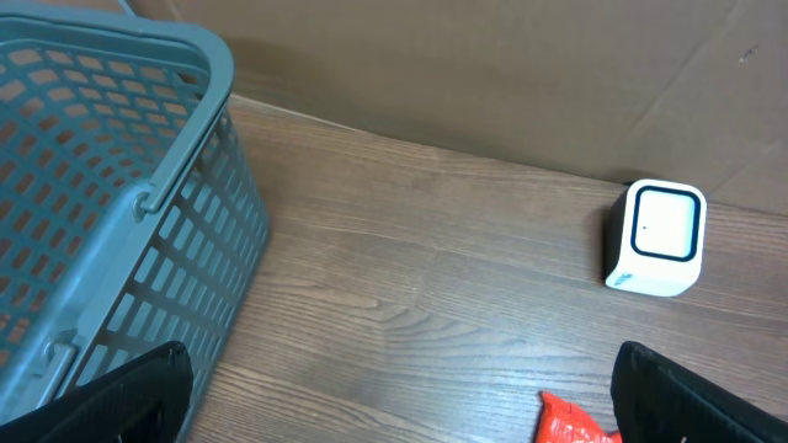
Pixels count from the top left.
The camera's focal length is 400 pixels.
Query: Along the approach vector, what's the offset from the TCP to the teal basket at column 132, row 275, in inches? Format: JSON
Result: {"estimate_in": 6.0}
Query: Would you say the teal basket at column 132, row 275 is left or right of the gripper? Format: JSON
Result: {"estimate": "left"}
